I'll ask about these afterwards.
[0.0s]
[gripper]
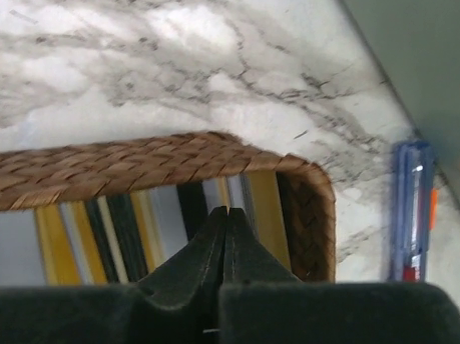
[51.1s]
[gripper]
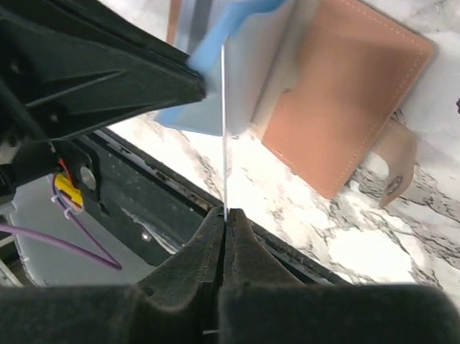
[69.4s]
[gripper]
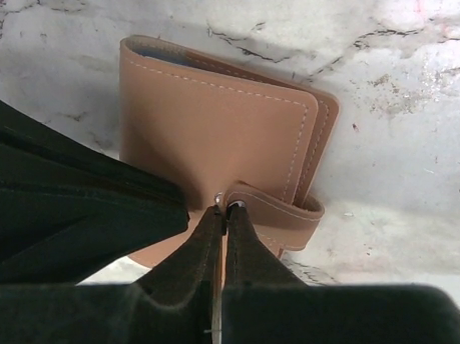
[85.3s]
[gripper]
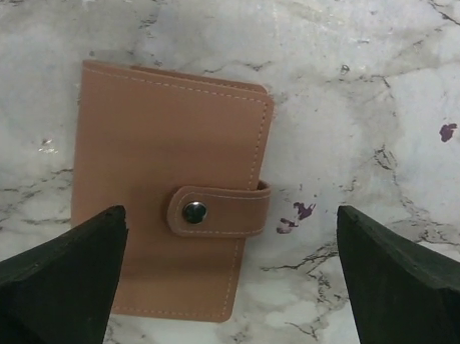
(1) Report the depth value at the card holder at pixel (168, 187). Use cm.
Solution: 16
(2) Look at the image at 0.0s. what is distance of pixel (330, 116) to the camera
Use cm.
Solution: 22
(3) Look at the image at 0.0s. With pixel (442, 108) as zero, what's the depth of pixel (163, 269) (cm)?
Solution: -11
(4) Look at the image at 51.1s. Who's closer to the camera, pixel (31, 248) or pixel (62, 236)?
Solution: pixel (62, 236)
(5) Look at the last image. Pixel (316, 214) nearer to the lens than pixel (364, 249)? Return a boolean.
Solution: False
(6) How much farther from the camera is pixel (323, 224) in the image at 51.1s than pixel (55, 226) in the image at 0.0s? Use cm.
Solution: 10
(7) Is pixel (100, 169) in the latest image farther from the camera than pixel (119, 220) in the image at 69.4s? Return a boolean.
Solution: True
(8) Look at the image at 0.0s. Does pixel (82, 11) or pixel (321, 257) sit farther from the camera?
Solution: pixel (82, 11)
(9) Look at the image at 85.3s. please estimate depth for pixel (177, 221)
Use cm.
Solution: 16
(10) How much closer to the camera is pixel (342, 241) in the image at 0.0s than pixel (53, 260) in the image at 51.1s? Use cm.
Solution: 53
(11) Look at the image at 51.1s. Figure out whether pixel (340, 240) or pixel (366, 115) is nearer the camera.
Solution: pixel (366, 115)
